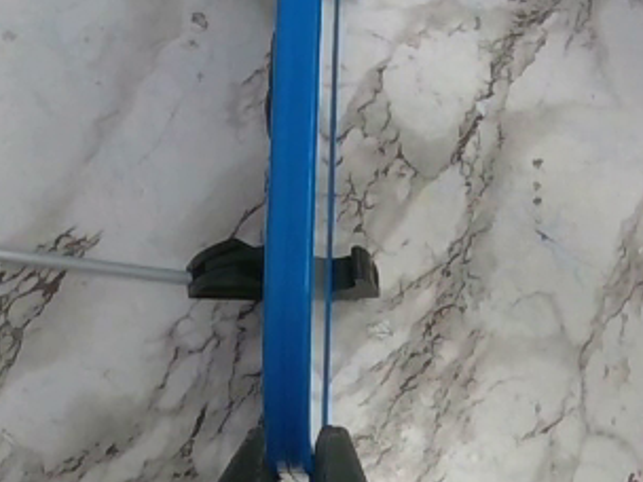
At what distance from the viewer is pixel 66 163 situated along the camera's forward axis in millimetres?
310

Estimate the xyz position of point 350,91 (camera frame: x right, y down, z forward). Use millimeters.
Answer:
(12, -63, 367)

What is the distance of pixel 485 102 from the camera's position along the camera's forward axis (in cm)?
39.4

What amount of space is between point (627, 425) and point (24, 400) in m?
0.260

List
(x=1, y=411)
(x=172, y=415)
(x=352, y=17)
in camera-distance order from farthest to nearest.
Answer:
1. (x=352, y=17)
2. (x=172, y=415)
3. (x=1, y=411)

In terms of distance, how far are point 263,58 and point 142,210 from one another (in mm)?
87

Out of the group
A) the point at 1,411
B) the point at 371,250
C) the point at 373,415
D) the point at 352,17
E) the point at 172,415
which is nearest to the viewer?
the point at 1,411

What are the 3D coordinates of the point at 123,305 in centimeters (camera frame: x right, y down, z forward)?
(-7.1, 2.4, 30.1)

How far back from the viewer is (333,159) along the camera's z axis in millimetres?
331

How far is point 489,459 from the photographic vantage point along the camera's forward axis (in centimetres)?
33.8

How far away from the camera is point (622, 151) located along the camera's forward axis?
0.420 m

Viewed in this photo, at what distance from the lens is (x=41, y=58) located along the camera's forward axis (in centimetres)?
31.8

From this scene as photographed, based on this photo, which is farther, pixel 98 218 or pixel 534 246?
pixel 534 246

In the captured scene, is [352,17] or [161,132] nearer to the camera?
[161,132]

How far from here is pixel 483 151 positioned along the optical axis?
385 mm

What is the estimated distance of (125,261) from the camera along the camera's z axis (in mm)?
306

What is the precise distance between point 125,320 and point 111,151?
65mm

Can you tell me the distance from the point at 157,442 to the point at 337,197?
0.410ft

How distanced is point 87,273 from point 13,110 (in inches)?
2.56

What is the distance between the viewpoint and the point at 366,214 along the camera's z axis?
13.84 inches

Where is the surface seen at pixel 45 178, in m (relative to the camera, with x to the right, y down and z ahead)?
(-0.099, -0.022, 0.305)

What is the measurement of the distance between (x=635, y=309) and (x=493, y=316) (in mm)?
82

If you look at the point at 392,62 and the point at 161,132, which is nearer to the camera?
the point at 161,132
